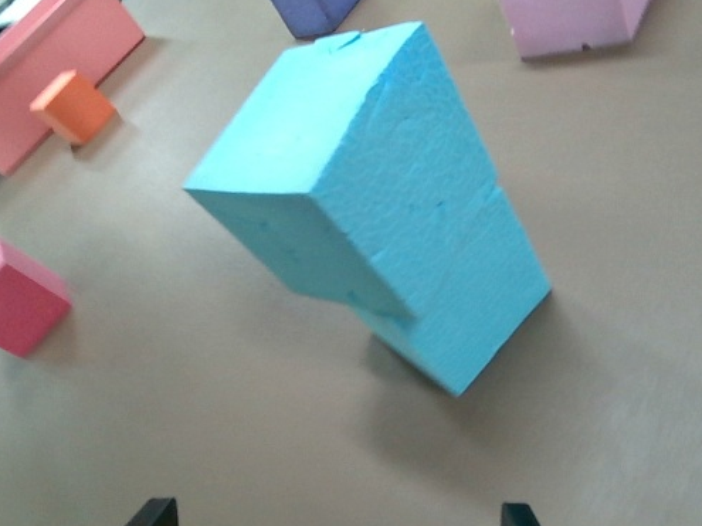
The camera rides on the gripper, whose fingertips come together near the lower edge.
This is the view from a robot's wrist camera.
Distance from the fingertips to the free blue block at pixel (351, 173): 9.9 cm.
